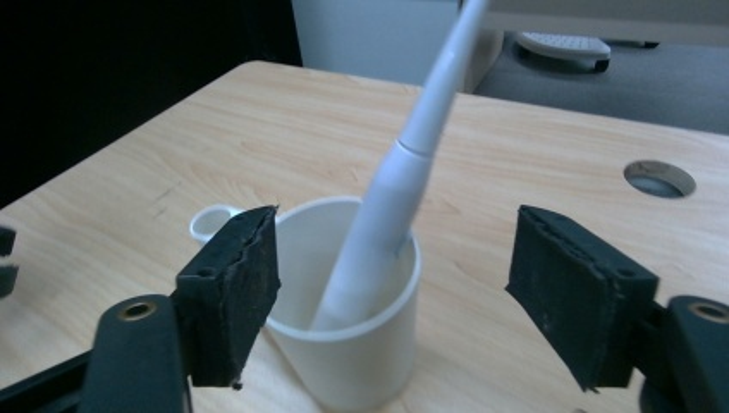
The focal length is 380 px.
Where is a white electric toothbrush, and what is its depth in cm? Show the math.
Pixel: (379, 234)
Edges: (385, 158), (426, 176)
Apparent size = sqrt((426 - 385)^2 + (176 - 158)^2) = 45 px
True size ≈ 1.7 cm
Depth = focal length * true size / apparent size = 380 * 1.7 / 45 = 14.4 cm
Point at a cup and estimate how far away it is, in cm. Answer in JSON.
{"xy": [349, 362], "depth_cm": 15.2}
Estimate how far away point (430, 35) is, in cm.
128.9
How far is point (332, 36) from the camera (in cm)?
150.3
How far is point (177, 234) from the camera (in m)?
0.322
